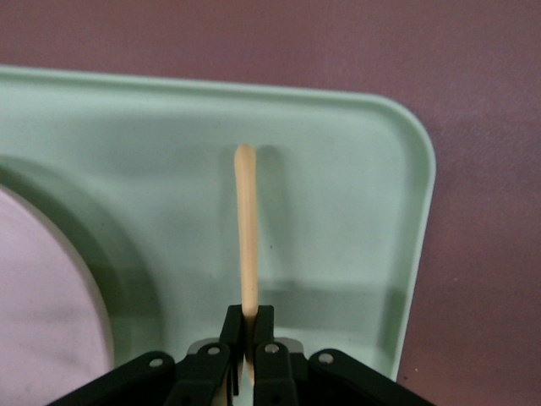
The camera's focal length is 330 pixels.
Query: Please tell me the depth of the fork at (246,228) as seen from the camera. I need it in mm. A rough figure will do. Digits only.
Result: 149
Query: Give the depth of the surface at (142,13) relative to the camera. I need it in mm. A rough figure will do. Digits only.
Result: 157
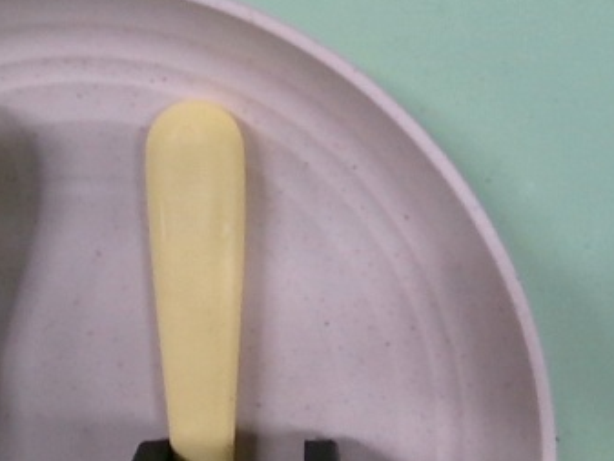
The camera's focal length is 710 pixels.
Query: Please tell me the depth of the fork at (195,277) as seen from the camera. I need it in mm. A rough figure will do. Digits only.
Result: 149
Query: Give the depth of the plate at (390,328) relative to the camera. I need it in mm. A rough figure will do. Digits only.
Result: 161
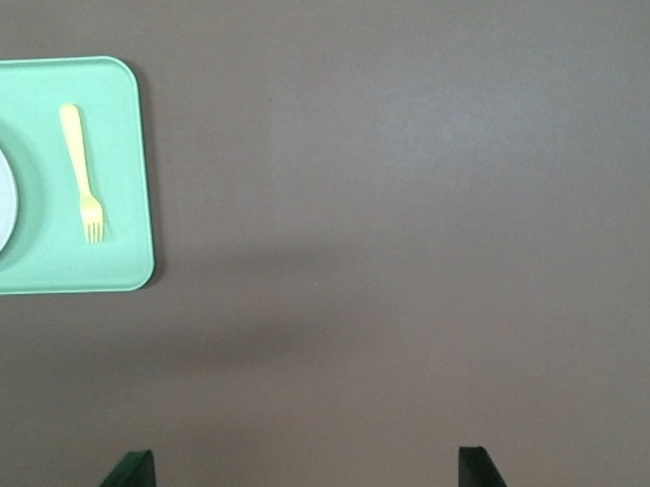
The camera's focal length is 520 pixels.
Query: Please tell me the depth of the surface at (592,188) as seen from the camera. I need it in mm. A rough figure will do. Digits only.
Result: 579
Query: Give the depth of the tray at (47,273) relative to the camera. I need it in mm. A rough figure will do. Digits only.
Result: 624
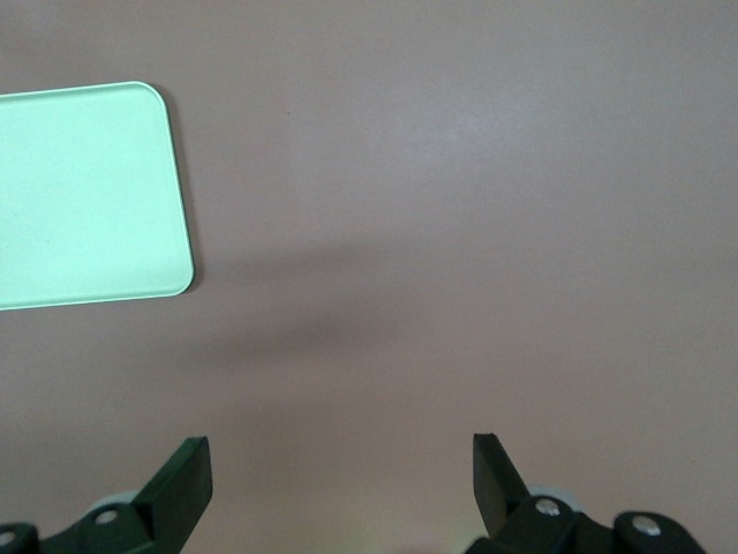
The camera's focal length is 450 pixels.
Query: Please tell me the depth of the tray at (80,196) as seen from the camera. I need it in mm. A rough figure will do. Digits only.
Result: 567
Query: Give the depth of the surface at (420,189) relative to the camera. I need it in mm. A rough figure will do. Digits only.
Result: 554
